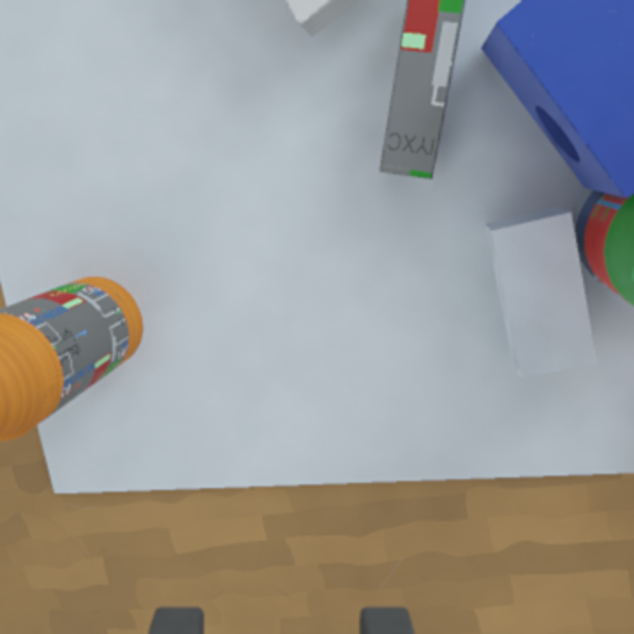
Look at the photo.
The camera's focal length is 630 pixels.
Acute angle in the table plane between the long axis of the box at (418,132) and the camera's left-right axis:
82 degrees
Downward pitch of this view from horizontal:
73 degrees
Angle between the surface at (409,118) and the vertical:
90 degrees
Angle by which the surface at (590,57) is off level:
0 degrees
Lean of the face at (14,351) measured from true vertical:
20 degrees
